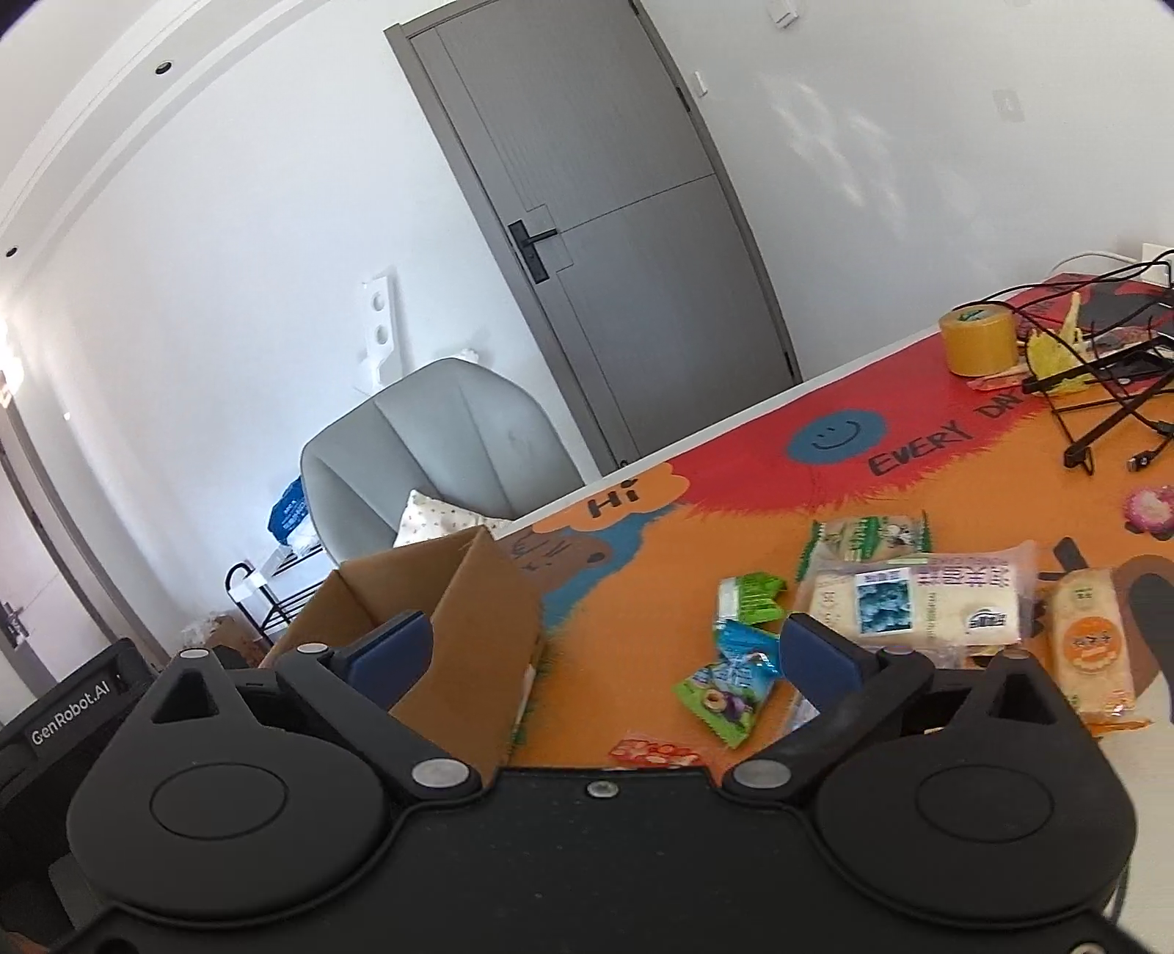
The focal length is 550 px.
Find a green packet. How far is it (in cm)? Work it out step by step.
Location: (748, 597)
Edge pixels: (717, 597), (775, 599)
Apparent size = √((775 − 717)² + (599 − 597)²) = 58 px
Physical size ≈ 3.3 cm
Distance from the camera = focal length × physical size / apparent size = 550 × 3.3 / 58 = 31.3 cm
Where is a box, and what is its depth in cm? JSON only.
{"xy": [478, 601], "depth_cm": 30.6}
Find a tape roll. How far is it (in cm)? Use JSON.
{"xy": [980, 336], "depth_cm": 39.6}
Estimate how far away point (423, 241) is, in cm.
166.7
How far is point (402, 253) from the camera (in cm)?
167.1
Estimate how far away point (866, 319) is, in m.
1.299
